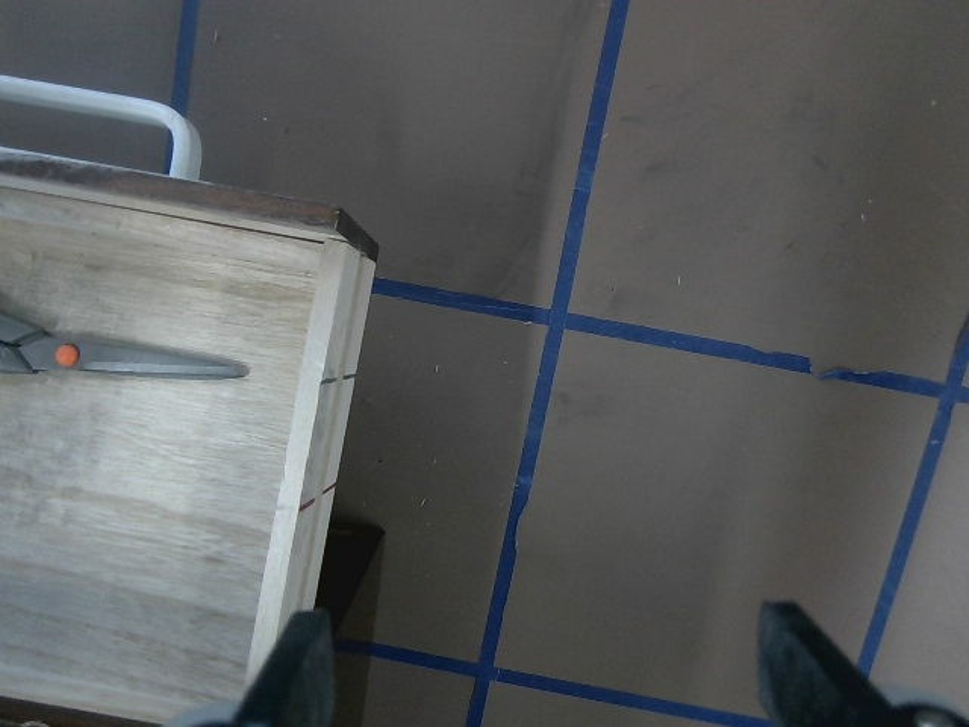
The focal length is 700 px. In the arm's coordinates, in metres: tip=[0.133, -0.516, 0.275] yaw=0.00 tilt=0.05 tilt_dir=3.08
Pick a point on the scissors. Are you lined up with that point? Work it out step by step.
Scissors: at (32, 349)
Spot straight below the gripper: (531, 414)
Gap right in the image ≈ -0.231 m
Gap up in the image ≈ 0.054 m
Image right, in the arm's axes = (cos(yaw), sin(yaw)) = (cos(0.00), sin(0.00)) = (1.000, 0.000)
Image up, in the arm's axes = (-sin(yaw), cos(yaw)) = (0.000, 1.000)
Move = gap right · image right + gap up · image up = -0.231 · (1.000, 0.000) + 0.054 · (0.000, 1.000) = (-0.231, 0.054) m
Goal = tip + move = (0.133, -0.516) + (-0.231, 0.054) = (-0.098, -0.462) m
Distance to move = √((-0.231)² + 0.054²) = 0.237 m
Lined up (within 0.02 m)? 0.237 ≥ 0.02, so no
